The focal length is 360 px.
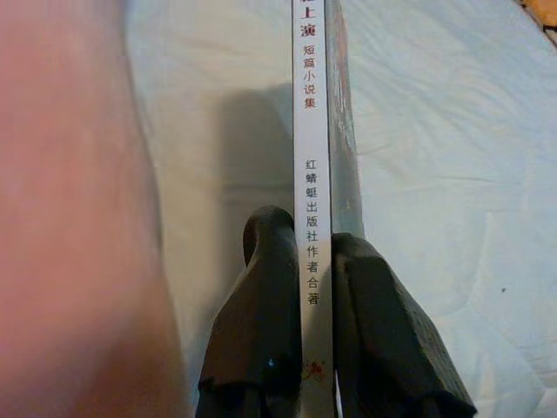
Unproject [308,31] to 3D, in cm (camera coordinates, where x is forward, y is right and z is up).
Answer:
(9.6, 0.8, 4.9)

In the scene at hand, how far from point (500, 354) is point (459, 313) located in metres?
0.04

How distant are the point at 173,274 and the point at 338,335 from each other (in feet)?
0.44

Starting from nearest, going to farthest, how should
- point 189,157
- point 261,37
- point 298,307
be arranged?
point 298,307, point 189,157, point 261,37

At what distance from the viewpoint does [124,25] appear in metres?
0.27

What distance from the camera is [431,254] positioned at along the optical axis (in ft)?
0.81

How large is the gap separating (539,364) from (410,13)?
38.9 cm

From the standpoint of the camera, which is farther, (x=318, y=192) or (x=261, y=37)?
(x=261, y=37)

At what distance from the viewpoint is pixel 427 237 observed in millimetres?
252

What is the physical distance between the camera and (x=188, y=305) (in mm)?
182

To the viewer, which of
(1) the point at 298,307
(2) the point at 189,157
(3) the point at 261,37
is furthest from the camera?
(3) the point at 261,37

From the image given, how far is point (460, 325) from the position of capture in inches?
8.89

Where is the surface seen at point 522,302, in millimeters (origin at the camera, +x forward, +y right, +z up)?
(247, 170, -64)

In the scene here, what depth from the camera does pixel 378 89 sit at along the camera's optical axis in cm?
32.6

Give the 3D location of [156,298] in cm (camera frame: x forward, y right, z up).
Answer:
(17.7, -6.2, -4.4)

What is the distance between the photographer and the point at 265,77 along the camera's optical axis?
0.952ft

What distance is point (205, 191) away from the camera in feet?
0.71

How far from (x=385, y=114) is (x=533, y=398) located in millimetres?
230

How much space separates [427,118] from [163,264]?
26.5 cm

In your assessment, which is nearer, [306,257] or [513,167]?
[306,257]

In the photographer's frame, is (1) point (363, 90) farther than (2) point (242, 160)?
Yes

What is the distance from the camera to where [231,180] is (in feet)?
0.74
